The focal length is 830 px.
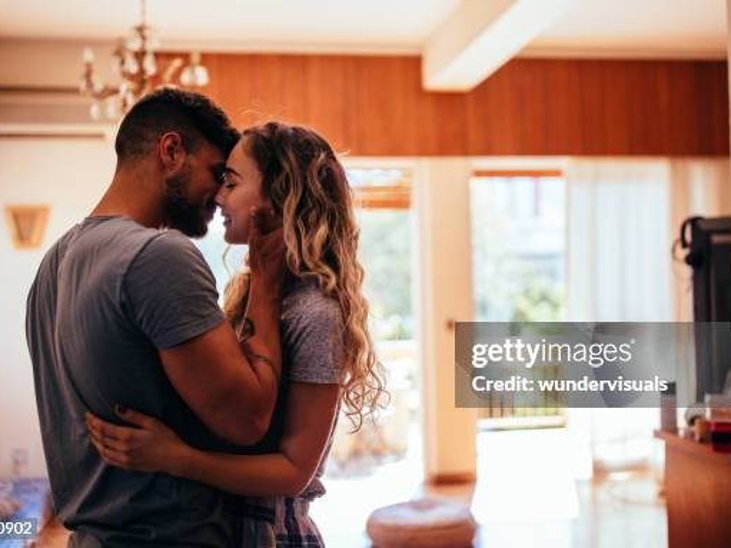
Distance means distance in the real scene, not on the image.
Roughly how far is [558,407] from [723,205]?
14.0 feet

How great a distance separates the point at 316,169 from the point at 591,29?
13.4ft

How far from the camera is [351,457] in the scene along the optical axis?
240 inches

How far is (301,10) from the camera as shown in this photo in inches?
177

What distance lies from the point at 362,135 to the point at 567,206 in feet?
5.00

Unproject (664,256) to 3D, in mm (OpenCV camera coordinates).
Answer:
(2060, -118, 5681)

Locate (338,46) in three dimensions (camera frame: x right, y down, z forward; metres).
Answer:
(-0.17, -1.41, 5.15)

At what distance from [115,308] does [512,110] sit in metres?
4.55

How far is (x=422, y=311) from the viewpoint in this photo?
5577 mm

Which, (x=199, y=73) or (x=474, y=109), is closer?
(x=199, y=73)

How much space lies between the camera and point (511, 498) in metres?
5.03

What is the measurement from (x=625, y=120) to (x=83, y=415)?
4946 millimetres

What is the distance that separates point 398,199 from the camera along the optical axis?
19.7ft

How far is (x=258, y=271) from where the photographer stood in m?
1.40

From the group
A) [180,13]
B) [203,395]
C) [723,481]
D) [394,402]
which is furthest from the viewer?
[394,402]

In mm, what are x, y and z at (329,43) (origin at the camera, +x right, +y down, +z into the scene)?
(-221, -1426, 5132)

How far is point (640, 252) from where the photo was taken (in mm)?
5671

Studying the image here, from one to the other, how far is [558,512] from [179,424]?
12.6ft

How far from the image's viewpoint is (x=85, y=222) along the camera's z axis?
127cm

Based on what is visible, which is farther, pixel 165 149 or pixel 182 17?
pixel 182 17

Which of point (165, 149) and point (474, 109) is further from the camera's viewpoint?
point (474, 109)

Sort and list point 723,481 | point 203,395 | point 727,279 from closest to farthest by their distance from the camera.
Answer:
point 203,395
point 723,481
point 727,279

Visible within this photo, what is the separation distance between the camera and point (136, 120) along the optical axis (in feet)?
4.47
